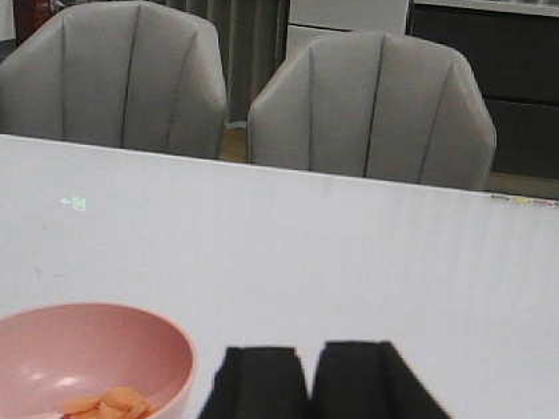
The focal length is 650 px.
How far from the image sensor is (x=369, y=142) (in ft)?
4.44

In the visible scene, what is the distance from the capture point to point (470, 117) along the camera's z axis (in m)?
1.22

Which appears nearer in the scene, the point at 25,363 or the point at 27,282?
the point at 25,363

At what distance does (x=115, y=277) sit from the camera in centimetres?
58.0

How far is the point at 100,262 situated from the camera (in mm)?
606

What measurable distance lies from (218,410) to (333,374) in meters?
0.02

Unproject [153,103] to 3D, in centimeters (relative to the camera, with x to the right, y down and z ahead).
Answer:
(-26.9, -22.8, 141.1)

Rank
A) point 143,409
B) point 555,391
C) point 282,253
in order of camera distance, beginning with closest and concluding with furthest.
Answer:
point 143,409
point 555,391
point 282,253

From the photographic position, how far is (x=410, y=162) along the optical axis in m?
1.31

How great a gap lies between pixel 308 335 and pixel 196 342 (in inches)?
3.42

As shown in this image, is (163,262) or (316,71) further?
(316,71)

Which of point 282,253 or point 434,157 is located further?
point 434,157

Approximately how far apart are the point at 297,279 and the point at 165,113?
0.88 m

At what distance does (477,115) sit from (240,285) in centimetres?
78.8

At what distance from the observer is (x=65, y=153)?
2.961 ft

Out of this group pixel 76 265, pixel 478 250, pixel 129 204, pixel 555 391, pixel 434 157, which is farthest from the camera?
pixel 434 157

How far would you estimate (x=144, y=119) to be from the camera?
142.7cm

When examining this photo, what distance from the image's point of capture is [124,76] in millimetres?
1437

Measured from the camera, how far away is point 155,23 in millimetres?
1420

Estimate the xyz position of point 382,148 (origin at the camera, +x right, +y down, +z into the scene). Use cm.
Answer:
(21.2, -12.6, 133.8)

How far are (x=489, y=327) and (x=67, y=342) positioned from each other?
1.104ft

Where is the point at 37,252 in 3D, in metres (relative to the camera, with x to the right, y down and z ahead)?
(-0.224, 0.040, 0.617)

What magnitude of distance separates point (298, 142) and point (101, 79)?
460mm
